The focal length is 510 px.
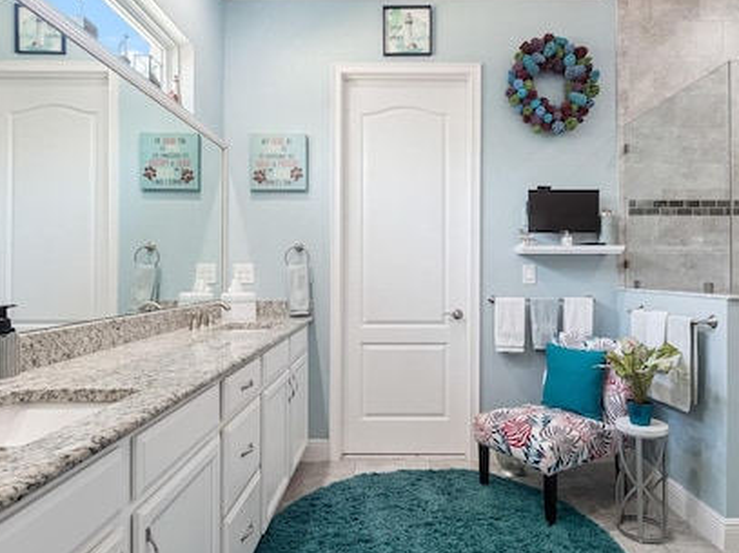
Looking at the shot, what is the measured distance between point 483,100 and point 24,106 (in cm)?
236

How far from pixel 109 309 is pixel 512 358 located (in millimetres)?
2168

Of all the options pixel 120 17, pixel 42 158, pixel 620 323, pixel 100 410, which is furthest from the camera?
pixel 620 323

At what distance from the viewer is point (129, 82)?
6.83 ft

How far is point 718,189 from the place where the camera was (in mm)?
2378

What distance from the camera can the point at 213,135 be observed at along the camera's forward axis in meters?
2.98

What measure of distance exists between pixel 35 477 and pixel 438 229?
8.58 feet

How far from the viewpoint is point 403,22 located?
10.1ft

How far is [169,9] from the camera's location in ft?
8.05

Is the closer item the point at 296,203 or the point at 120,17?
the point at 120,17

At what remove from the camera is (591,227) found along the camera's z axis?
2.93m

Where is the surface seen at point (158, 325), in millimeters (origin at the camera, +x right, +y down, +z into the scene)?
(-927, 218, 2370)

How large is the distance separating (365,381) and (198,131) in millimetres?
1723

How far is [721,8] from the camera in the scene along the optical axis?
9.73 feet

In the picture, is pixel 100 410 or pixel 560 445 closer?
pixel 100 410

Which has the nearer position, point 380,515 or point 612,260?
point 380,515

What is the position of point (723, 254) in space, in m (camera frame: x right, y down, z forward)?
(1.64, -0.10, 2.25)

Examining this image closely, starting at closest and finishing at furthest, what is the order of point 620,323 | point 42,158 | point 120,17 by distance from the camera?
point 42,158 → point 120,17 → point 620,323

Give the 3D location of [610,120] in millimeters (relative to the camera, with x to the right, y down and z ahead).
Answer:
(1480, -952, 3012)

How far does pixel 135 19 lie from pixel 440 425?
2.63 metres

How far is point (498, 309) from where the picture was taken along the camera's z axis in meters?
3.00

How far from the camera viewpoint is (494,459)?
306cm

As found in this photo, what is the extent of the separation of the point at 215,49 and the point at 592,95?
2.24 meters
